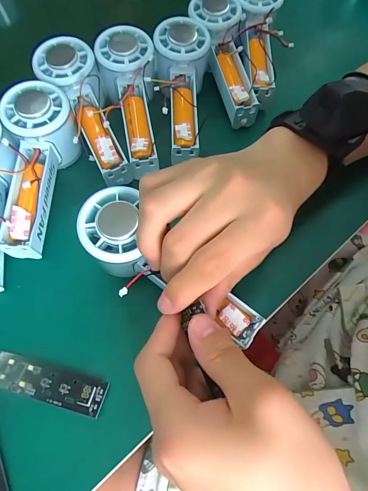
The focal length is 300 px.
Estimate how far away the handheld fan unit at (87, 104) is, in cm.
29.4
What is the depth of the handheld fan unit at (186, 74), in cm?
30.0
